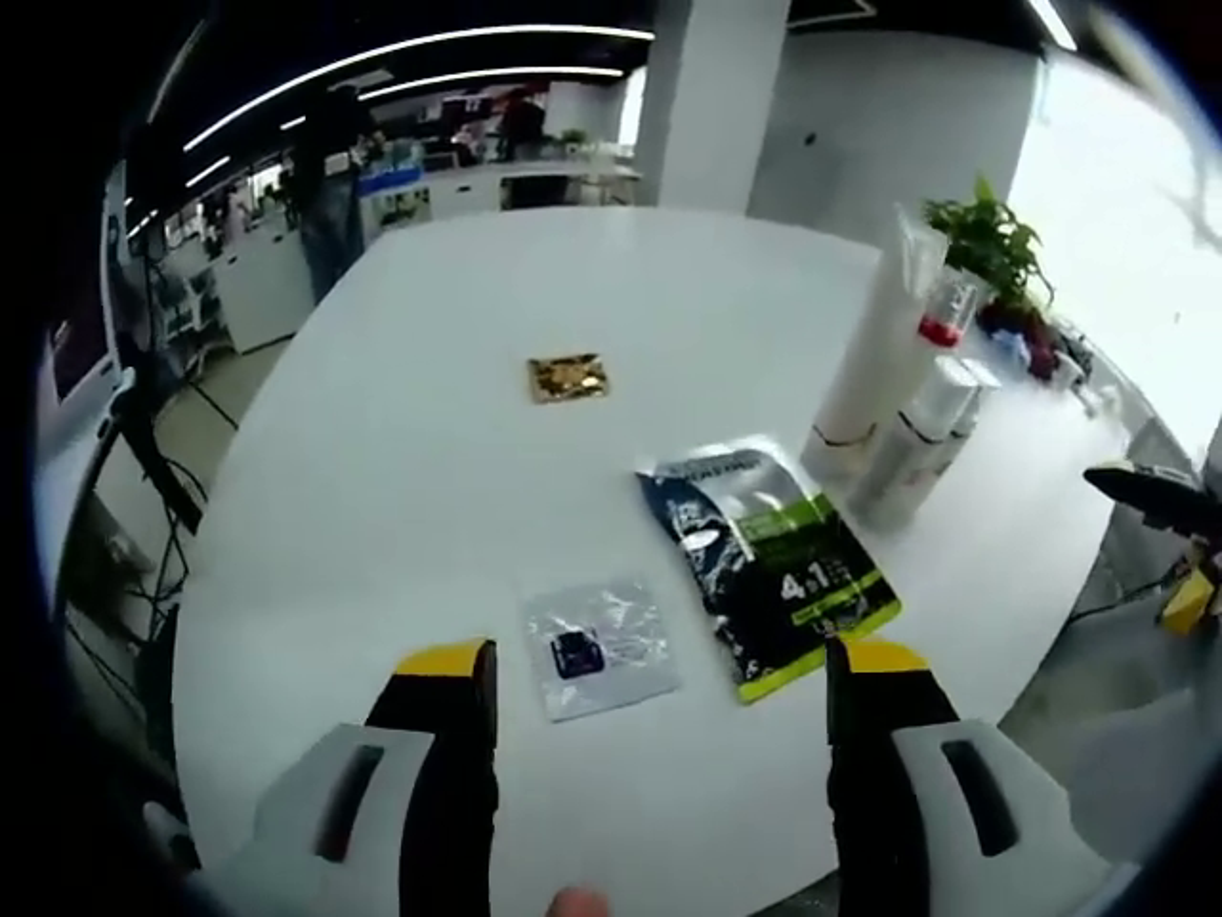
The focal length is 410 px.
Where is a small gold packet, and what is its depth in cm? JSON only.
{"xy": [566, 377], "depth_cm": 32.1}
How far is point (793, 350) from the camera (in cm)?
40.5
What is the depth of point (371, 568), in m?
0.184
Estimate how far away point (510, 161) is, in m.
2.320
